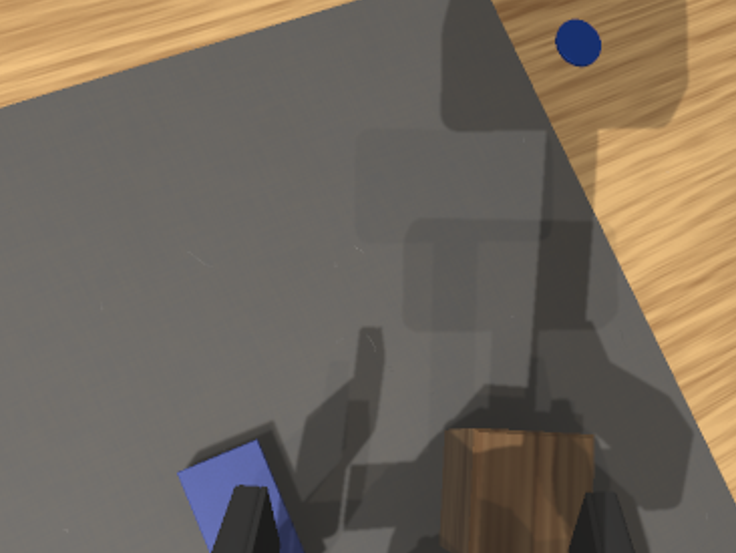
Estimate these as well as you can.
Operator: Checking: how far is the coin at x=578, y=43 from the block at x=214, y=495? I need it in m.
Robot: 0.225 meters
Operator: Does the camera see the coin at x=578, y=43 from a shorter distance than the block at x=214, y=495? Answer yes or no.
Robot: no
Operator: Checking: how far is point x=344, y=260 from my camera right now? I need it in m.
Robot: 0.250 meters
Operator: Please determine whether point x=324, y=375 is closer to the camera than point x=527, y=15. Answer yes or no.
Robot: yes
